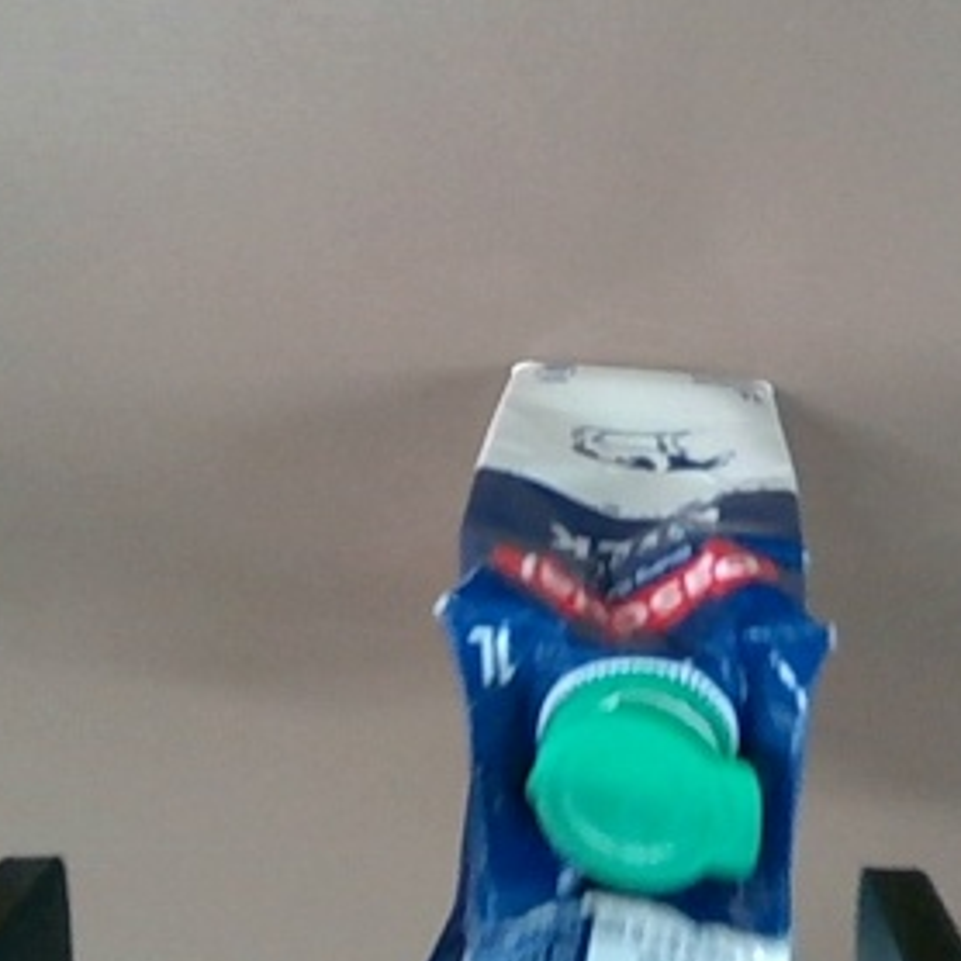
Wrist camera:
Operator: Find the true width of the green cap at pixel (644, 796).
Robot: About 33 millimeters across.
